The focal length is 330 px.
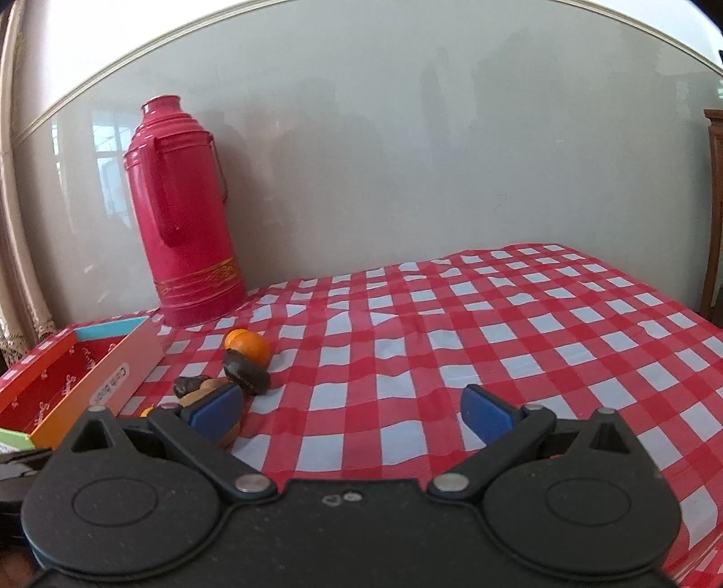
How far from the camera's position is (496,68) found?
1.480 ft

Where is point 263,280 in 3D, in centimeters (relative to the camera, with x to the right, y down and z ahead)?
(-16.5, -4.8, 60.6)

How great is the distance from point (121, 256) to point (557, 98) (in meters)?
0.940

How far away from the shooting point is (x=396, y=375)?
0.280 metres

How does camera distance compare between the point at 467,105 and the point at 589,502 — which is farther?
the point at 467,105

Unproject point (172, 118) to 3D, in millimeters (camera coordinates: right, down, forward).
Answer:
(-265, -277, 385)

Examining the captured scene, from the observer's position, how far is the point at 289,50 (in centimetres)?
45.1

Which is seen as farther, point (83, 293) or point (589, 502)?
point (83, 293)

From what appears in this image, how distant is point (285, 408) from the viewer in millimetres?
262

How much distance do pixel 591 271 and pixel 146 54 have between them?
2.911 ft

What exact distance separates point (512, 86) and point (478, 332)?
1.563 ft

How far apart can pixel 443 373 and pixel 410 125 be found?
0.431m

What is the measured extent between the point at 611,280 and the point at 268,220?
1.823 feet

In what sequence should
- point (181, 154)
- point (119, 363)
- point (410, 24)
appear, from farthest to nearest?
1. point (410, 24)
2. point (181, 154)
3. point (119, 363)

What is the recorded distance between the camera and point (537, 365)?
250 millimetres

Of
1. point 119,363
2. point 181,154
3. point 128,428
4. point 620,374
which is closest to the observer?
point 128,428

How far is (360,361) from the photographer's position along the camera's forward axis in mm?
310

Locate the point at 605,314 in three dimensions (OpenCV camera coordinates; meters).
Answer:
(0.275, 0.008, 0.291)

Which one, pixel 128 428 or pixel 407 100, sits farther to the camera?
pixel 407 100

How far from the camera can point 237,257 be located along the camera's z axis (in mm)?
589

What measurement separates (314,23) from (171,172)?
362 millimetres

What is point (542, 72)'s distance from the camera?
17.43 inches

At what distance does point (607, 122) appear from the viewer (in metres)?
0.464
